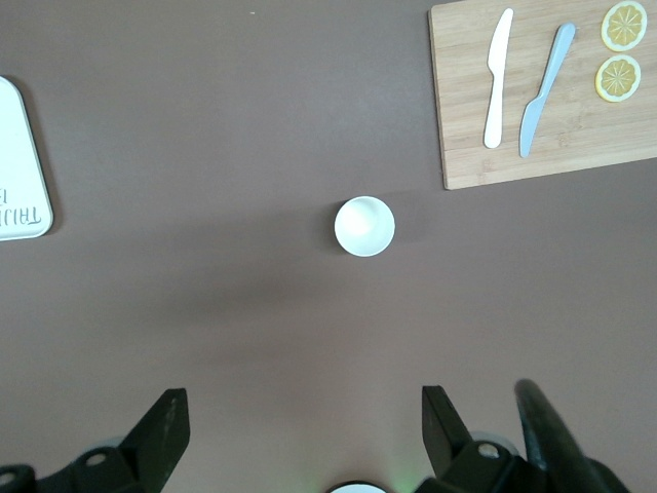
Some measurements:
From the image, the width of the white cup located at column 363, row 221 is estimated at 7.6 cm.
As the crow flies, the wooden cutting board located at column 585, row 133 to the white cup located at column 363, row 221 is 33.0 cm.
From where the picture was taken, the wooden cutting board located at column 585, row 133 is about 54.5 cm away.
